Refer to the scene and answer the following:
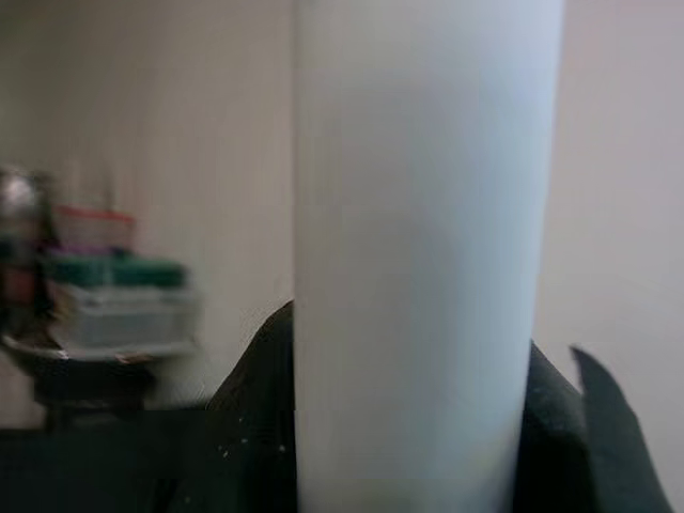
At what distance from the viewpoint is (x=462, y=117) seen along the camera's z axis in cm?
6.4

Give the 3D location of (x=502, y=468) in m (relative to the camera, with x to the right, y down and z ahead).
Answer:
(0.022, 0.030, 0.060)

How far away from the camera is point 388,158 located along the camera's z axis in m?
0.065

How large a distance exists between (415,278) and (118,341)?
98.3 centimetres

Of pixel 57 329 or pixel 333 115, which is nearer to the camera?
pixel 333 115

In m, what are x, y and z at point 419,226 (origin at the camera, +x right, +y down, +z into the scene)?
(0.011, -0.005, 0.065)

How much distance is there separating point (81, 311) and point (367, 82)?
951mm

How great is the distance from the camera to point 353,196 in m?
0.066

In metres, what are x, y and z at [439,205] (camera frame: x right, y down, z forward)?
(0.014, -0.008, 0.065)

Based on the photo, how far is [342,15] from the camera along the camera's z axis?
0.063 metres

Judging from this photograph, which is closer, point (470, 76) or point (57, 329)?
point (470, 76)

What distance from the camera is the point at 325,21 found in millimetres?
64

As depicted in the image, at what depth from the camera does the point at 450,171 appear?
64mm

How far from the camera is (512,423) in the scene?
60mm

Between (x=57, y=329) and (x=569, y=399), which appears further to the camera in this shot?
(x=57, y=329)

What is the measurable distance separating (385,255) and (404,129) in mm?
19

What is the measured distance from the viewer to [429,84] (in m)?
0.063

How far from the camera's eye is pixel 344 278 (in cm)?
6.5

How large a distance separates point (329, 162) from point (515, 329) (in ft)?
0.120
